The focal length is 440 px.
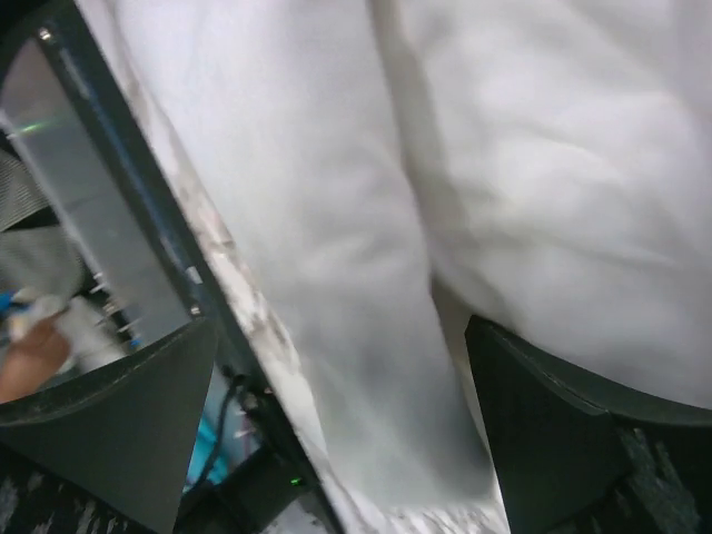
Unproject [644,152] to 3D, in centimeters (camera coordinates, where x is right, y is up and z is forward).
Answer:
(6.3, 2.6, 9.5)

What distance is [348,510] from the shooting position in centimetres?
40.0

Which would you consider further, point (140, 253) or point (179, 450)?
point (140, 253)

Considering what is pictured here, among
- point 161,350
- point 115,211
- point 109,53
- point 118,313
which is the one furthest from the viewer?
point 118,313

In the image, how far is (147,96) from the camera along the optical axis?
0.259 metres

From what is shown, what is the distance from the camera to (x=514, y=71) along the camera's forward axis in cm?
10.5

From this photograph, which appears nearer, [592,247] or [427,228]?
[592,247]

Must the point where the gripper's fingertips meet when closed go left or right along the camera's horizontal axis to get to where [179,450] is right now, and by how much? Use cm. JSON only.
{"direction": "left", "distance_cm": 4.2}

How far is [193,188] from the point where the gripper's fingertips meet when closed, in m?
0.181

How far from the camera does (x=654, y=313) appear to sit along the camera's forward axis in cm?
11.1

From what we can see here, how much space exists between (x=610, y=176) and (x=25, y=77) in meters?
0.537

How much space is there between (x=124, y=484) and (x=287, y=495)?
1.203 feet

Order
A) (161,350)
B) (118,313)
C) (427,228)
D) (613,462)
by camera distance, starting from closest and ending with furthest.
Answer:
(613,462)
(161,350)
(427,228)
(118,313)

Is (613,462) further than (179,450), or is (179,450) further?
(179,450)

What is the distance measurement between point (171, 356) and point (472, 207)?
9.6cm

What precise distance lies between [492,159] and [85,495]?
0.120 meters

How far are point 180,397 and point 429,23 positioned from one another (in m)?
0.120

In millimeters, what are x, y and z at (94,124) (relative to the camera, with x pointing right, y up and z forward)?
(-215, 118, 351)

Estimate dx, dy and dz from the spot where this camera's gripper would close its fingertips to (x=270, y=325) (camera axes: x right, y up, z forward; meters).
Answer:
(-0.055, -0.019, 0.155)

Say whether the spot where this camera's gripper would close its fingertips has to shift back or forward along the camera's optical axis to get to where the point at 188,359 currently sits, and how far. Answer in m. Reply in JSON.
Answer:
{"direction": "back", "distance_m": 0.025}

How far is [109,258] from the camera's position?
0.589m

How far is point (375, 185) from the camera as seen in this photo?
131mm

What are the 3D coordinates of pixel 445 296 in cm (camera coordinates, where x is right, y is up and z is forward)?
(3.2, -1.0, 16.4)

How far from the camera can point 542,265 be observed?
0.127 meters

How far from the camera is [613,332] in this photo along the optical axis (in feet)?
0.400

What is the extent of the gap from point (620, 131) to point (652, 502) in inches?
2.94

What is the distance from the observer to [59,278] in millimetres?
848
